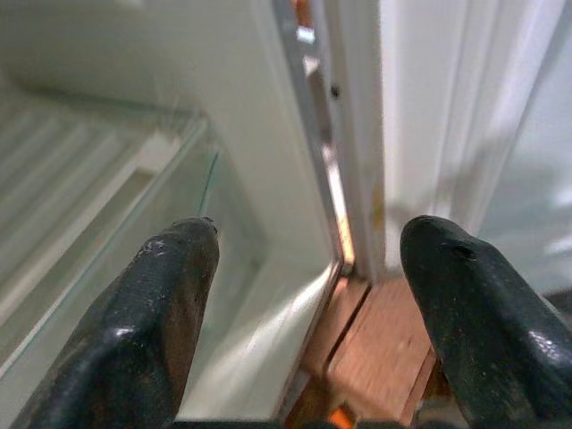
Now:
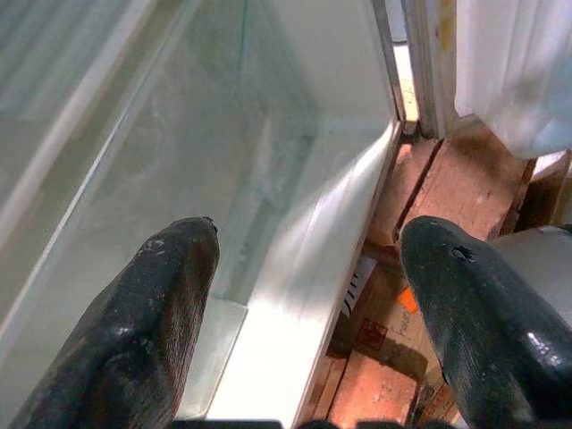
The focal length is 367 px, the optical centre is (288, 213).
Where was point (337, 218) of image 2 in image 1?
[272, 351]
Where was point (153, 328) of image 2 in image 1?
on the gripper
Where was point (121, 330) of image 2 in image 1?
on the gripper
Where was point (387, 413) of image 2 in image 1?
out of view
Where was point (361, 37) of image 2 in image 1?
[310, 201]
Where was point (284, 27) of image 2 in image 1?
[246, 180]
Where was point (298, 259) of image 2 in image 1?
[230, 389]
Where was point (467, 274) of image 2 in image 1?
on the gripper
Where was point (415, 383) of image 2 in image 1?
out of view
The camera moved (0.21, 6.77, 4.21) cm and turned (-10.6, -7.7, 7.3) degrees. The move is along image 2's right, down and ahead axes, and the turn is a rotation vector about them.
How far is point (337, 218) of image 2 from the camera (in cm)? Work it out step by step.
Match in image 1: (272, 351)
Lens distortion: small
Without the rotation = (272, 351) rotated by (10.6, 7.7, -7.3) degrees = (334, 276)
Shift in y = 276 - 218 = 58 px
Pixels from centre = 276 - 213 = 63 px
Depth = (focal length × move down - pixels from centre × move ahead) / shift = (367 × 6.77 - 63 × 4.21) / 58 = (2484.59 - 265.23) / 58 = 2219.36 / 58 = 38.3 cm
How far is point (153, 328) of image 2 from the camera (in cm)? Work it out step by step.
Match in image 1: it moves with the camera, so can't triangulate
Depth ≈ 6.0 cm
